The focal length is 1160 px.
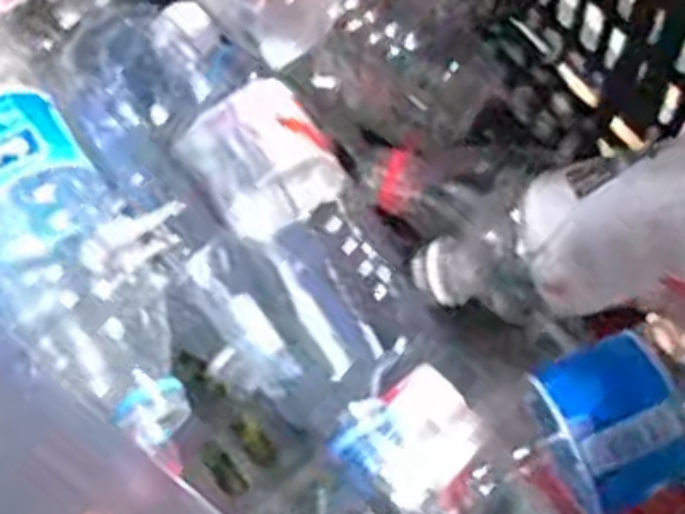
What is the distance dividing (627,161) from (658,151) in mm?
18

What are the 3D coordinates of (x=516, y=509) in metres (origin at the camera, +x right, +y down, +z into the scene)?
(0.072, 0.105, 0.475)

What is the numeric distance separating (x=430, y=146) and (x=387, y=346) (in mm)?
112

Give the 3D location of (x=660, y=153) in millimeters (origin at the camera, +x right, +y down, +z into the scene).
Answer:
(123, -40, 443)

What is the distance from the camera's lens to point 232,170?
547mm

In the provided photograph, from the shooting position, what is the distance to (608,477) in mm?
431

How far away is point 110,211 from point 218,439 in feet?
0.413

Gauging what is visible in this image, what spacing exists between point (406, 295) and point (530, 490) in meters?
0.105

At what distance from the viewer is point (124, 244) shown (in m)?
0.509

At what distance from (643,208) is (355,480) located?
0.166 m

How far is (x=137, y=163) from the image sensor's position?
1.796 ft

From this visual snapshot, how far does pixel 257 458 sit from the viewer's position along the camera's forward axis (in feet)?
1.829

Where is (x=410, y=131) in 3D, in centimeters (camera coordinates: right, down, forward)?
(3.4, -6.2, 57.4)

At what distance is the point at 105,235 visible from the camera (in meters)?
0.507

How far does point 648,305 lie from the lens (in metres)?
0.452

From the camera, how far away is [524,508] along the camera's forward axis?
0.474m

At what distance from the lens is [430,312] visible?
1.697 ft
